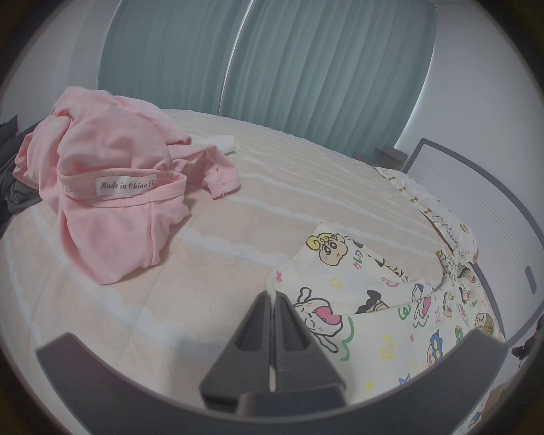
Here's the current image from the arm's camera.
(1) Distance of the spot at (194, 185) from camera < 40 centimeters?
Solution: Yes
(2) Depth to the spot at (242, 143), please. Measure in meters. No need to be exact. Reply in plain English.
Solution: From where the picture was taken, the spot at (242, 143) is about 0.40 meters away.
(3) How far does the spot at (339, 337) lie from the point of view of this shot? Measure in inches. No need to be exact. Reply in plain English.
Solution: From the viewpoint of this photo, the spot at (339, 337) is 3 inches away.
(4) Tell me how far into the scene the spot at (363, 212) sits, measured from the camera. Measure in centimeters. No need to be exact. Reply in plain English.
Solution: The camera sees the spot at (363, 212) at a depth of 27 centimeters.
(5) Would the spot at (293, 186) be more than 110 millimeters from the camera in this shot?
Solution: Yes
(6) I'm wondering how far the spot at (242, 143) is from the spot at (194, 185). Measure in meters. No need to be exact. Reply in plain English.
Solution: Going straight from the spot at (194, 185) to the spot at (242, 143) covers 0.28 meters.
